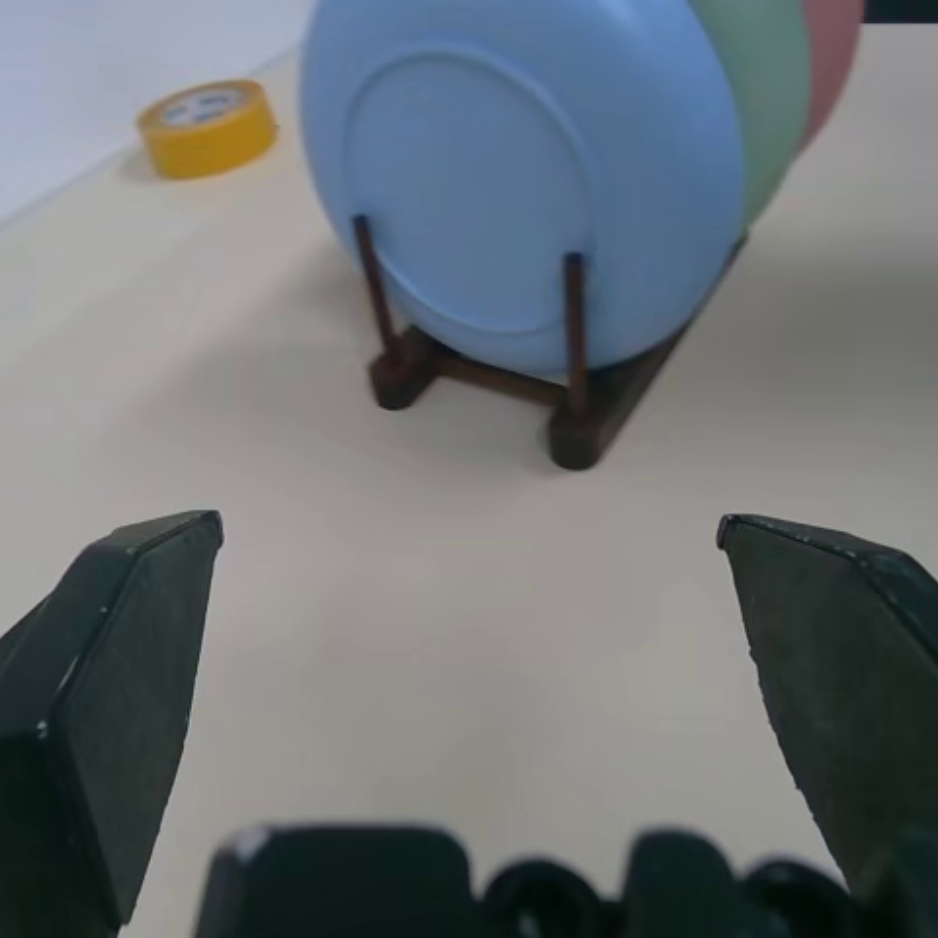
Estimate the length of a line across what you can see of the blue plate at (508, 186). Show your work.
Actual size: about 15.2 cm
Opposite edges: (317, 186), (743, 186)
Size in pixels = 743 - 317 = 426 px
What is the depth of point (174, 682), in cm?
8.3
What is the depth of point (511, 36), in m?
0.218
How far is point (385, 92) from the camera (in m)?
0.250
